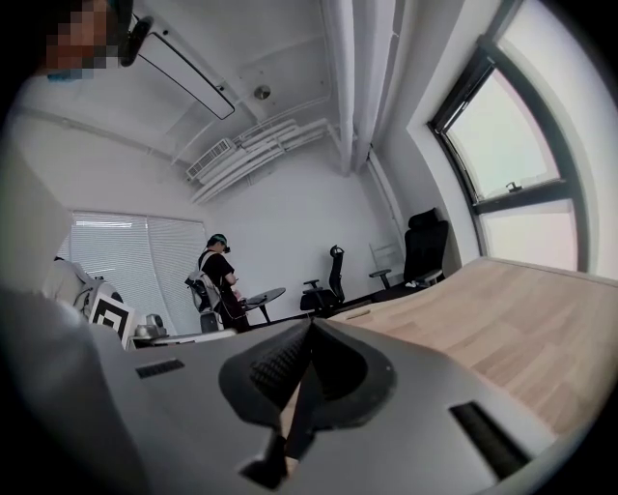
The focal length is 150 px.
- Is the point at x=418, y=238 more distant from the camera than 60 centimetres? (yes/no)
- Yes.
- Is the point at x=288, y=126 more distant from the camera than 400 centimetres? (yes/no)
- No.
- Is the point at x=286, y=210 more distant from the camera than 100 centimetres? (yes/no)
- Yes.
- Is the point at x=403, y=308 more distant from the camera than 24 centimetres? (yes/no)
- Yes.
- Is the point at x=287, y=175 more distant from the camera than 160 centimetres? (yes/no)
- Yes.
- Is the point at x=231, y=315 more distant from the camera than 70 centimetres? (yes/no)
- Yes.
